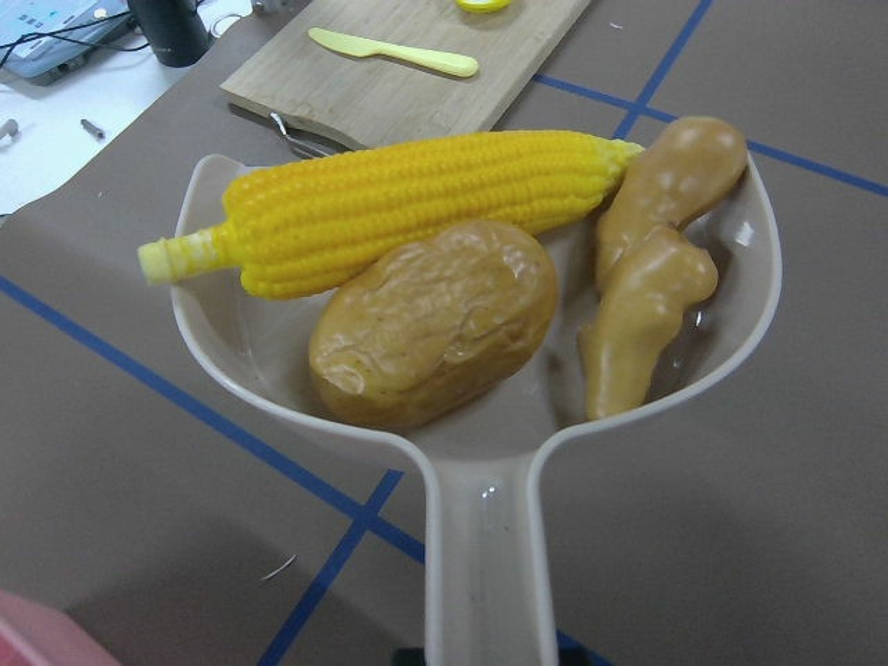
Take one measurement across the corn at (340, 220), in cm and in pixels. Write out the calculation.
Physical size ≈ 15.3 cm
Opposite edges: (140, 262), (630, 160)
Size in the image = √((630 − 140)² + (262 − 160)²) = 501 px
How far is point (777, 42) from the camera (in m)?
0.57
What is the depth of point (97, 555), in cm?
39.5
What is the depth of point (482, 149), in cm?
19.5
